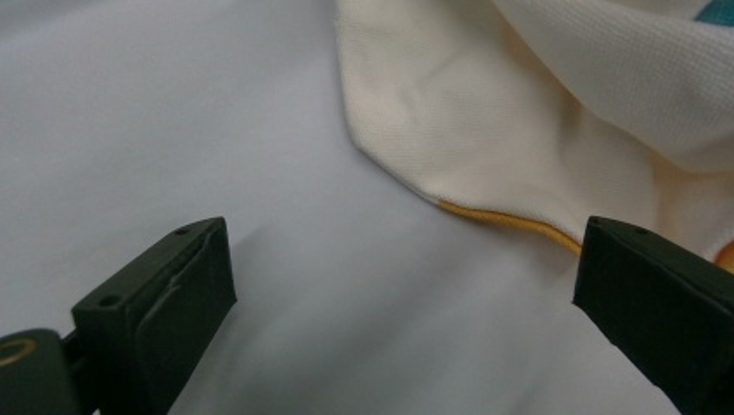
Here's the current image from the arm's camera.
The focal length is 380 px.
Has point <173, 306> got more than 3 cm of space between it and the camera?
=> yes
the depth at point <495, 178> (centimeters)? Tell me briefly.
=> Looking through the camera, point <495, 178> is about 12.0 cm away.
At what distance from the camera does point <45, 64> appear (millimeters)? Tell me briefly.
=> The distance between the lens and point <45, 64> is 111 mm.
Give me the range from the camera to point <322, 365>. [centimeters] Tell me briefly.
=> Measured from the camera, point <322, 365> is 10.7 cm away.
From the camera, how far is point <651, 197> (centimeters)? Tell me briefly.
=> The depth of point <651, 197> is 12.1 cm.
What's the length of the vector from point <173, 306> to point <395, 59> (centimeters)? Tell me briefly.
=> Straight-line distance, point <173, 306> to point <395, 59>: 9.6 cm.
